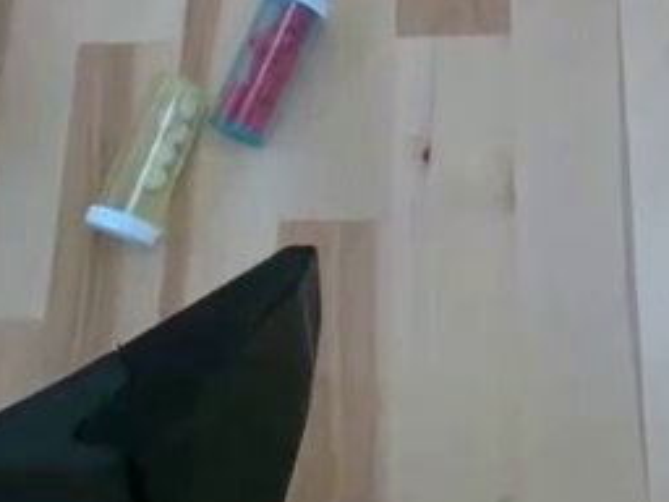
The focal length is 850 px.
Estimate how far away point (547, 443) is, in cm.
29.7
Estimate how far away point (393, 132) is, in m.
0.331
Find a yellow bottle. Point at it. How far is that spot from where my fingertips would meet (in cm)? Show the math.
Where the fingertips would meet: pixel (538, 286), depth: about 10.9 cm
Yellow bottle: pixel (126, 213), depth: about 30.5 cm
Forward = object depth - fingertip depth = 30.5 - 10.9 = 19.6 cm
Right of the fingertips: about -12.9 cm
Down from the fingertips: about 0.7 cm
Straight-line distance = sqrt(forward^2 + right^2 + down^2) = sqrt(19.6^2 + (-12.9)^2 + 0.7^2) = 23.5 cm
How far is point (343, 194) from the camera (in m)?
0.325
